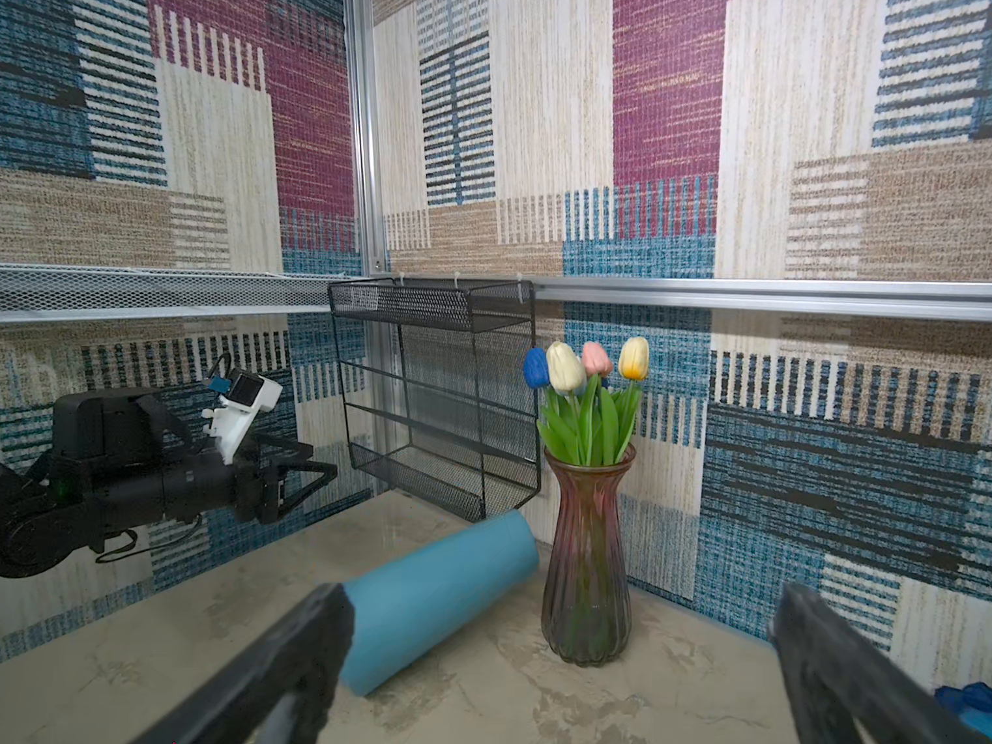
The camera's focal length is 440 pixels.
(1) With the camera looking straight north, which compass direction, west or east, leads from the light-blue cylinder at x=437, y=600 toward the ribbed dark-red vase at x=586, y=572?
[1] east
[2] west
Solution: [1] east
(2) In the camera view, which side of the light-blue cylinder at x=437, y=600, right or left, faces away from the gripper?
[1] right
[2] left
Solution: [2] left
